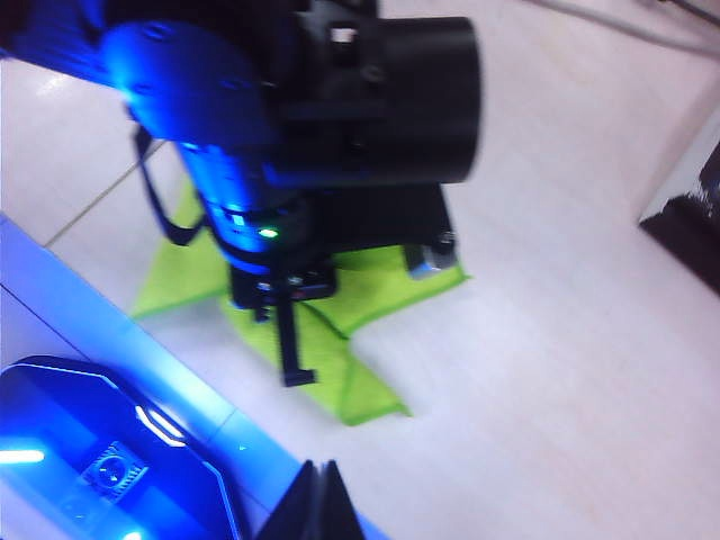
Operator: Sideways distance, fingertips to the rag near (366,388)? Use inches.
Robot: right: 0.2
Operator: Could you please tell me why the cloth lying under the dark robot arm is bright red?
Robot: The cloth is actually bright yellow-green, not red.
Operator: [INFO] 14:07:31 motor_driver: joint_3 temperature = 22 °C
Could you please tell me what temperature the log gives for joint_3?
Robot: The log gives a temperature of 22 °C for joint_3.
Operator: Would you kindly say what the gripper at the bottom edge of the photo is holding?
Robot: Nothing that can be seen.
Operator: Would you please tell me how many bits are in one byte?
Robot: Eight bits.
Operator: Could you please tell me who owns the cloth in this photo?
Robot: Sorry, the photo can't show that.
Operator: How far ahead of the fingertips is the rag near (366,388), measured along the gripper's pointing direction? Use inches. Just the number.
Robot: 7.8
